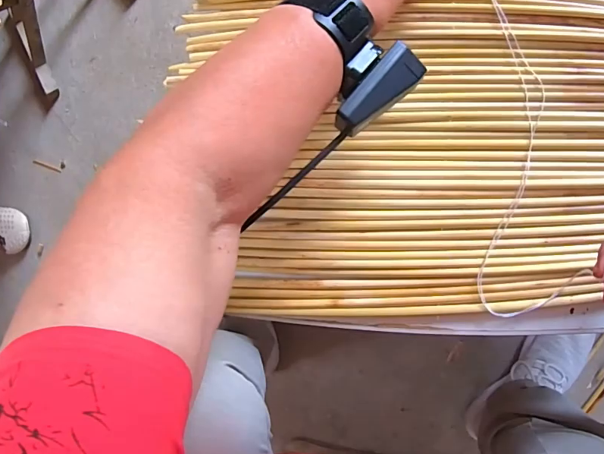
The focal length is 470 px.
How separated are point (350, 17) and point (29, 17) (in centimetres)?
64.0

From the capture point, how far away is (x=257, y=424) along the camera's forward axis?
0.315 meters

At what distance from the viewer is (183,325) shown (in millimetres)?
191

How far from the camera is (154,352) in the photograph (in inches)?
6.77

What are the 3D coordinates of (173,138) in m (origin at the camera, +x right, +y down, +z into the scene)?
(-0.061, -0.040, 0.210)

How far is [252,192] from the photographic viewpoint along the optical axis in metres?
0.250

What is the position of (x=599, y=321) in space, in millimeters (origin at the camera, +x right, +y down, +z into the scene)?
(270, 98, 362)

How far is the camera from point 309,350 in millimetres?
693

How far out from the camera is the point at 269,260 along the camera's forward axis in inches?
16.89

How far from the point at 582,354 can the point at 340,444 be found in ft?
1.325

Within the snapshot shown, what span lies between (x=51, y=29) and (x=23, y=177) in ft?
0.963

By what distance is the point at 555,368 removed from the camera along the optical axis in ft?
1.785

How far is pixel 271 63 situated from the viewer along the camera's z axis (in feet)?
0.786

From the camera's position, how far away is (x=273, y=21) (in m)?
0.259

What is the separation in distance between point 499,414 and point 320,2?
0.503 m

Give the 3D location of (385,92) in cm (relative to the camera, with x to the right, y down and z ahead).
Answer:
(5.4, -8.7, 29.2)
